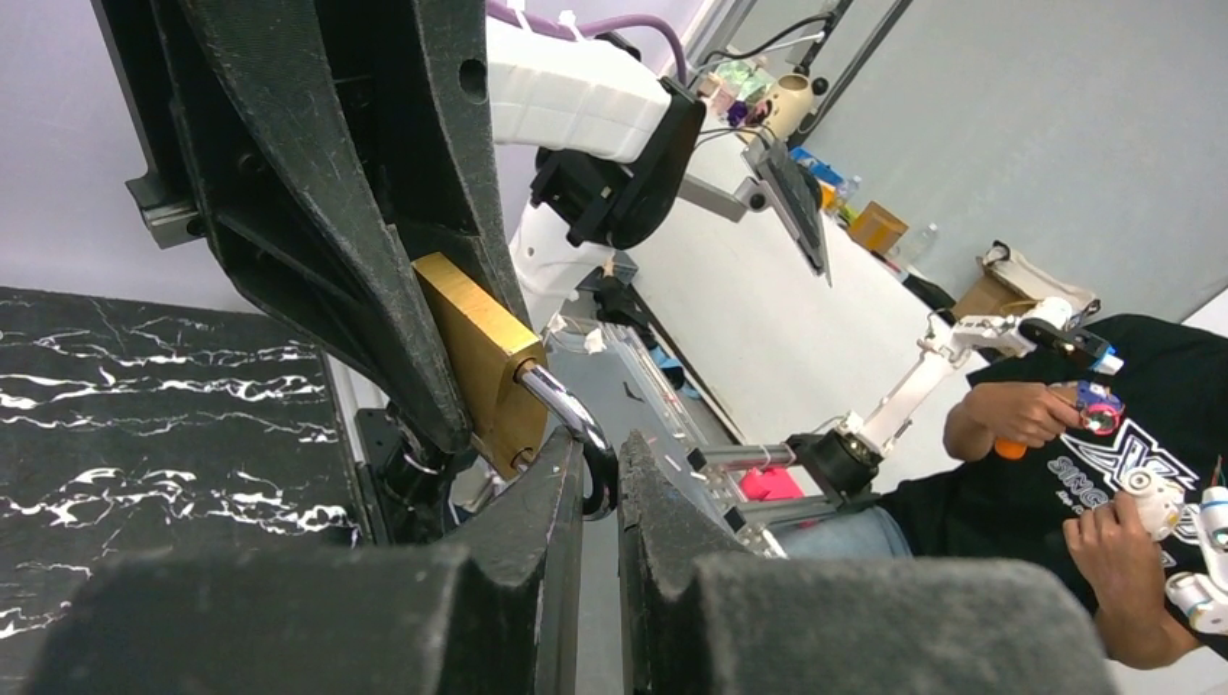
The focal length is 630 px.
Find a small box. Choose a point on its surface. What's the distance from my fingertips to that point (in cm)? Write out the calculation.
Where the fingertips would meet: at (592, 428), depth ≈ 14.9 cm
Small box: at (876, 230), depth ≈ 229.8 cm
Forward = object depth - fingertip depth = 229.8 - 14.9 = 214.9 cm
Right of the fingertips ≈ 101.3 cm
Down from the fingertips ≈ -47.0 cm
Straight-line distance = √(forward² + right² + down²) = √(214.9² + 101.3² + (-47.0)²) = 242.2 cm
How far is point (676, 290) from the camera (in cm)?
292.0
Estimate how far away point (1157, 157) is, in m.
1.957
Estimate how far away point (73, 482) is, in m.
0.467
